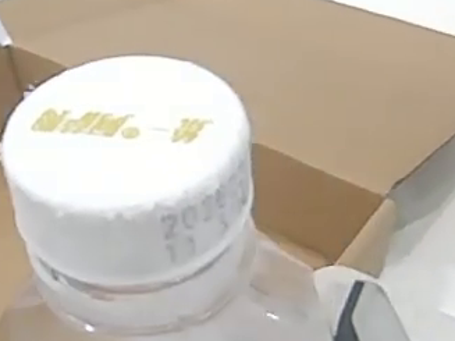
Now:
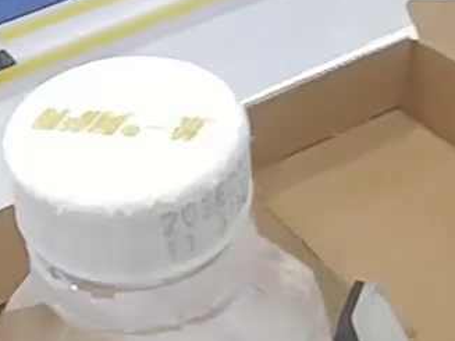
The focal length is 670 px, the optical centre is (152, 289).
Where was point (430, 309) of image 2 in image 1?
hidden
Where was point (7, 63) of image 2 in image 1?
out of view
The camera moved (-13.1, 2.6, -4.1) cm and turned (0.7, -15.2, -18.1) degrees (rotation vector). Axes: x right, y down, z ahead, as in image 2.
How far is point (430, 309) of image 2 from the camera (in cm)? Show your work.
In image 1: hidden, so can't triangulate
Estimated depth ≈ 44.4 cm
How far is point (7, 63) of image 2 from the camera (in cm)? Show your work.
In image 1: out of view, so can't triangulate
Estimated depth ≈ 232.4 cm
